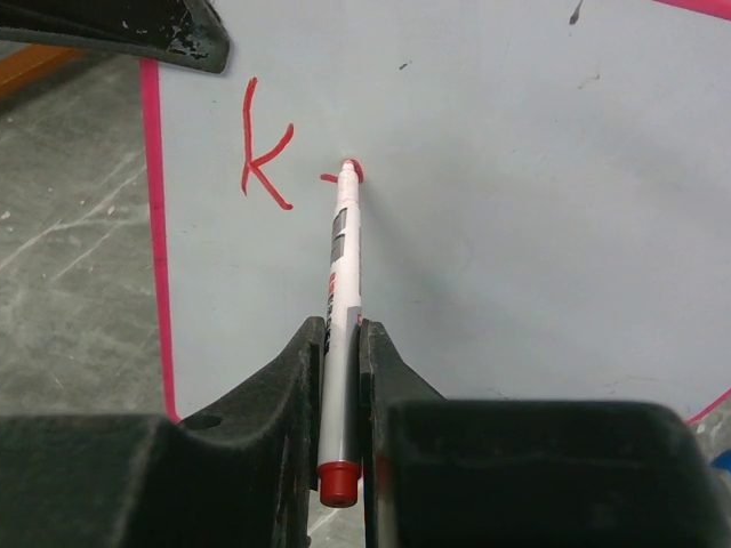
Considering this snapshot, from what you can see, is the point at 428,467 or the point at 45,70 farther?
the point at 45,70

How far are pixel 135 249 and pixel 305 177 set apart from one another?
0.21 m

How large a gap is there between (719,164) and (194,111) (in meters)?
0.23

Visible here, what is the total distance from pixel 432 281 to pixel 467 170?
0.07 meters

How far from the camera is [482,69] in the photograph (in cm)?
18.3

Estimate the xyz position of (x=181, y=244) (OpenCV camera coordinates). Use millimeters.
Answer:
(-84, -13, 225)

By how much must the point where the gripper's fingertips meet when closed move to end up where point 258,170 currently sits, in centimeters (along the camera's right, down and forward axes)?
(-3.9, -6.1, 5.5)

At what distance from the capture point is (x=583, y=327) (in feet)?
1.00

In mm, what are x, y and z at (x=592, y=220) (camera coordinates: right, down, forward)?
(112, -26, 243)

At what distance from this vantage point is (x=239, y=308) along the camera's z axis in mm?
258

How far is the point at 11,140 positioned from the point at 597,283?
1.333 ft

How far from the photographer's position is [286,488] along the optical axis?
0.07 m

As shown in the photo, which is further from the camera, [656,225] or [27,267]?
[27,267]

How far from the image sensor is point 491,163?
213mm

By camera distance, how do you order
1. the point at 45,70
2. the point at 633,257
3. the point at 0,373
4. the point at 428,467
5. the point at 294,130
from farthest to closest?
the point at 45,70
the point at 0,373
the point at 633,257
the point at 294,130
the point at 428,467

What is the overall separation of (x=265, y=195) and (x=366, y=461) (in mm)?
135

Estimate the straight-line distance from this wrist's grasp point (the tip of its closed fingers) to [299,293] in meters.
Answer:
0.11

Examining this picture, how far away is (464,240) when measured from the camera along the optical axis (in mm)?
243

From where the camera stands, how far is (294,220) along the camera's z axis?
0.734ft

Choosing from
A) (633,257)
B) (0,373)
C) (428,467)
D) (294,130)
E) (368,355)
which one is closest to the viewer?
(428,467)

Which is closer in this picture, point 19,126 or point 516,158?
point 516,158

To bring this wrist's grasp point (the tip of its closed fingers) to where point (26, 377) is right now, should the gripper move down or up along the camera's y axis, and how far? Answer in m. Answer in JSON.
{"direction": "down", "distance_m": 0.051}

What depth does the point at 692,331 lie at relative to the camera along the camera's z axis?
322 millimetres

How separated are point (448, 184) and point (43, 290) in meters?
0.29

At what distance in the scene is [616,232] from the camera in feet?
0.82

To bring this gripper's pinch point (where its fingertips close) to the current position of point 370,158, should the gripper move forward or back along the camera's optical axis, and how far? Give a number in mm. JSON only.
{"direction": "forward", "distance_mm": 56}

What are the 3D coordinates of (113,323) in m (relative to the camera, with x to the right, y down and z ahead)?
(-0.178, 0.035, 0.348)
